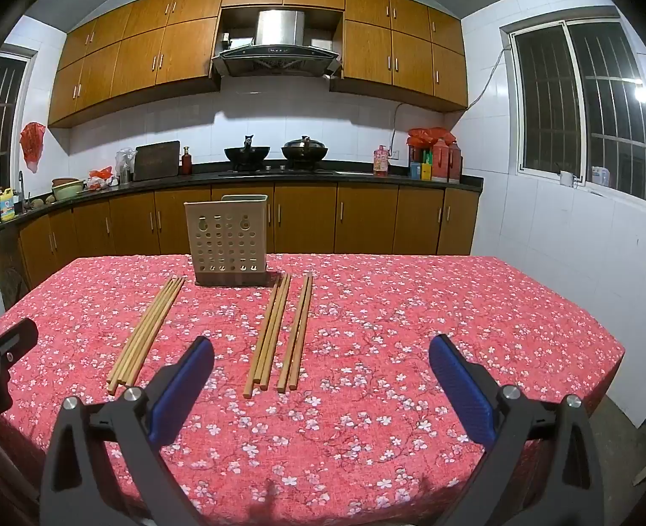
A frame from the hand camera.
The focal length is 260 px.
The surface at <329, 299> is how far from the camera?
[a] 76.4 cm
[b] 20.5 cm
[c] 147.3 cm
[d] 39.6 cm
d
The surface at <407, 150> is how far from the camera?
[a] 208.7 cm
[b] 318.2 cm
a
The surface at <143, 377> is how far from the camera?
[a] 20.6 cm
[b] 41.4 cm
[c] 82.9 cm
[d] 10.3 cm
a
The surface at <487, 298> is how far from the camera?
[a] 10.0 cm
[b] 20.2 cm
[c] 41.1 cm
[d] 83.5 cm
c
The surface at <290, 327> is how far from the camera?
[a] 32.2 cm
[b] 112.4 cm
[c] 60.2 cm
a
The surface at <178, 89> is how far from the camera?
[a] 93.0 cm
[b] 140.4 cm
b
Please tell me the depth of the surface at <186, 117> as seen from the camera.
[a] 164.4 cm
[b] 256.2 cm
a
